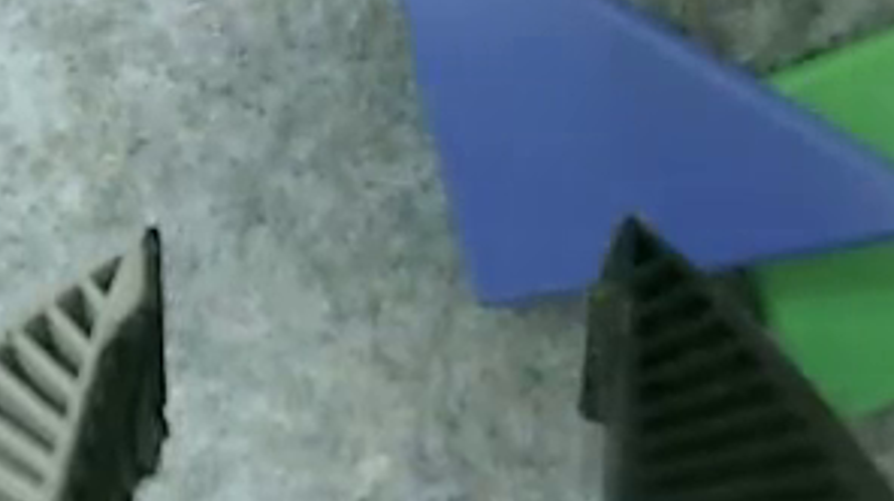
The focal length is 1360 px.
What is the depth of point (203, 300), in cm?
15.2
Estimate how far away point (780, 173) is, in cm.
13.0
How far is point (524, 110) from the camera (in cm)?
13.8
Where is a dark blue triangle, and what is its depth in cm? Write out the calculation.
Pixel: (578, 116)
Opposite edges: (518, 299), (677, 35)
Size in the image = sqrt((677 - 518)^2 + (299 - 35)^2) = 308 px
Actual size: about 3.1 cm
Distance = focal length * actual size / size in the image = 1360 * 3.1 / 308 = 13.7 cm
